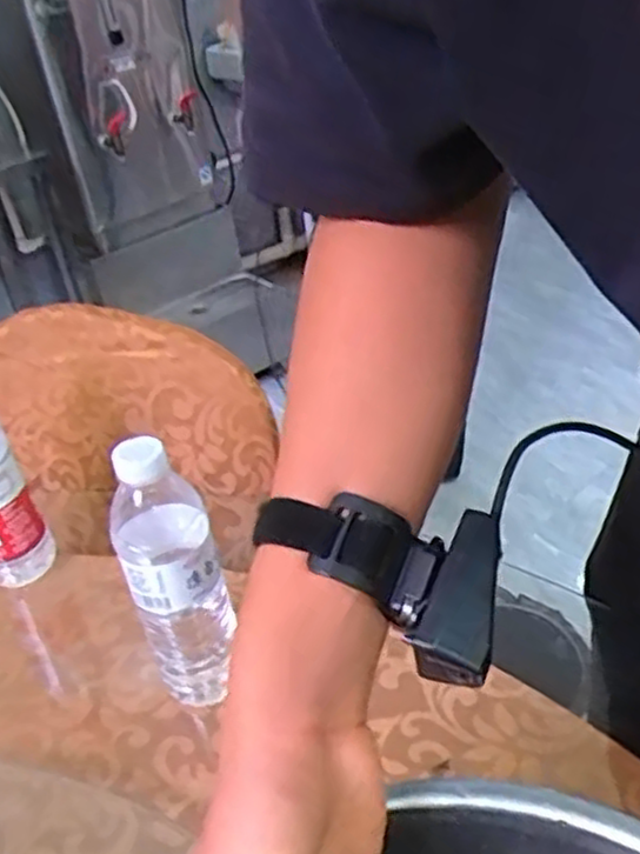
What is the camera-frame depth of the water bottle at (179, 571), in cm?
56.9
